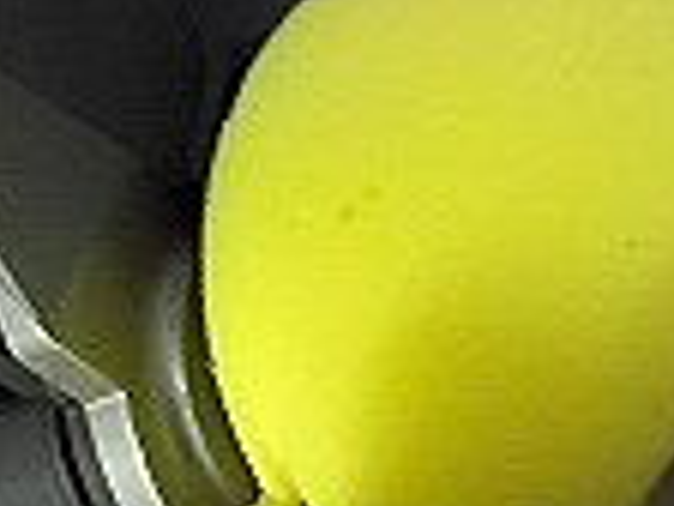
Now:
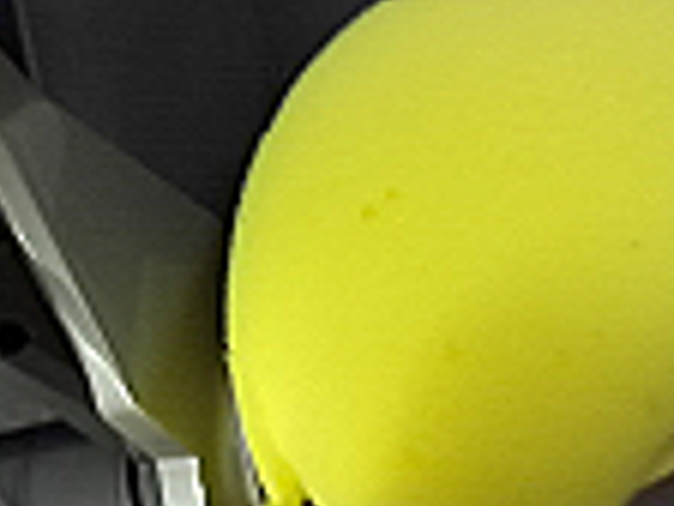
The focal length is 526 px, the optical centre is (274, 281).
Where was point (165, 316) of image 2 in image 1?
[82, 244]
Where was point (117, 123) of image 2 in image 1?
[38, 93]
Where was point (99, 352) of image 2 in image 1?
[6, 284]
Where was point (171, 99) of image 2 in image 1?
[91, 58]
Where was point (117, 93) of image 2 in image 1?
[35, 61]
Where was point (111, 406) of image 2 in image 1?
[23, 343]
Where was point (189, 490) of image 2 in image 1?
[127, 429]
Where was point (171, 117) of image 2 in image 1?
[94, 77]
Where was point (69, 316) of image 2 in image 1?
out of view
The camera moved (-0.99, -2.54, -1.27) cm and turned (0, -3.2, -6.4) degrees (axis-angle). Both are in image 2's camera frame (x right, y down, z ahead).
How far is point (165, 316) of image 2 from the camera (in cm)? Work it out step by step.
Match in image 1: (82, 244)
Lens distortion: small
With the camera's turn undone = (82, 244) rotated by (0, 3.2, 6.4) degrees = (120, 226)
Shift in y = 226 - 316 = -90 px
Pixels from centre = 226 - 281 = -55 px
Depth = (focal length · move down - pixels from centre · move ahead) / shift = (526 · (-2.54) - (-55) · (-1.27)) / (-90) = (-1336.04 - 69.85) / (-90) = -1405.89 / (-90) = 15.6 cm
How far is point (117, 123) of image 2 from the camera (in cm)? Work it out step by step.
Match in image 1: (38, 93)
Lens distortion: small
With the camera's turn undone = (38, 93) rotated by (0, 3.2, 6.4) degrees = (94, 74)
Shift in y = 74 - 123 = -49 px
Pixels from centre = 74 - 281 = -207 px
Depth = (focal length · move down - pixels from centre · move ahead) / shift = (526 · (-2.54) - (-207) · (-1.27)) / (-49) = (-1336.04 - 262.89) / (-49) = -1598.93 / (-49) = 32.6 cm
